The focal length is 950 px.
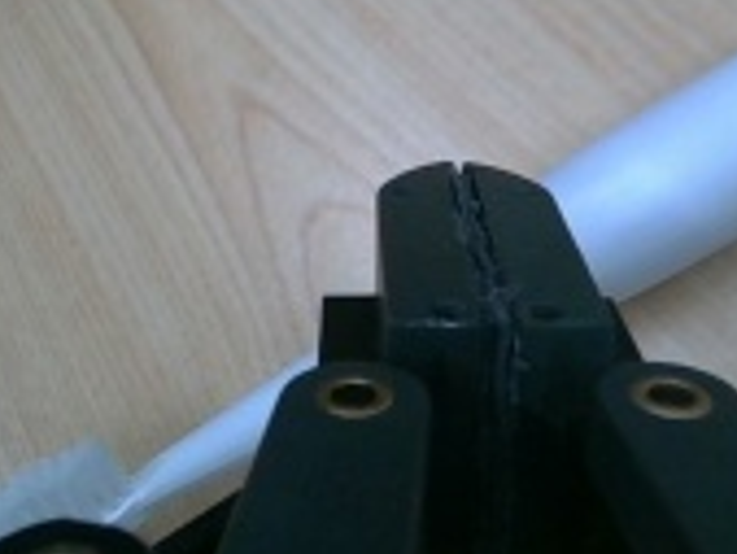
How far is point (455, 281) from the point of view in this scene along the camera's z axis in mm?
85

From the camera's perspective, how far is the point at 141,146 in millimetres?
178

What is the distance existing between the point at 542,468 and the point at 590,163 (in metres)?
0.073

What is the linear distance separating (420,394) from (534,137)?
0.330 feet

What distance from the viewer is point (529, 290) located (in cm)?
8.2

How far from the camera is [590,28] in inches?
6.81

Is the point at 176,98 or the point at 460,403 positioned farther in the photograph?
the point at 176,98

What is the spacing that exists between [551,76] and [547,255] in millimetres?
91

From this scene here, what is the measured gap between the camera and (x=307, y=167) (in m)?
0.170

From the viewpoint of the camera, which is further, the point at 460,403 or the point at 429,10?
the point at 429,10

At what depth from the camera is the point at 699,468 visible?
6.5cm

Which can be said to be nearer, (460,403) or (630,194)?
(460,403)

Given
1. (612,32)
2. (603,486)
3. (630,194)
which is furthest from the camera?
(612,32)

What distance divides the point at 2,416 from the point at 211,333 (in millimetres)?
37

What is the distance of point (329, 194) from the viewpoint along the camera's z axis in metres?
0.167

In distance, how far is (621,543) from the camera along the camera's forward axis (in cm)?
7.2

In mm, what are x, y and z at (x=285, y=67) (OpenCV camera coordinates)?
(-16, -41, 181)

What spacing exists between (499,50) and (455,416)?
109 millimetres

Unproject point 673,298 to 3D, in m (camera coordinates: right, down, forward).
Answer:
(0.048, 0.003, 0.148)

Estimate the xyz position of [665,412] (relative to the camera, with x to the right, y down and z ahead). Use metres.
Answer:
(0.022, 0.010, 0.072)

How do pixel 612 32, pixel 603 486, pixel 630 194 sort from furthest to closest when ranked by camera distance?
1. pixel 612 32
2. pixel 630 194
3. pixel 603 486

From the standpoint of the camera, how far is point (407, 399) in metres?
0.073
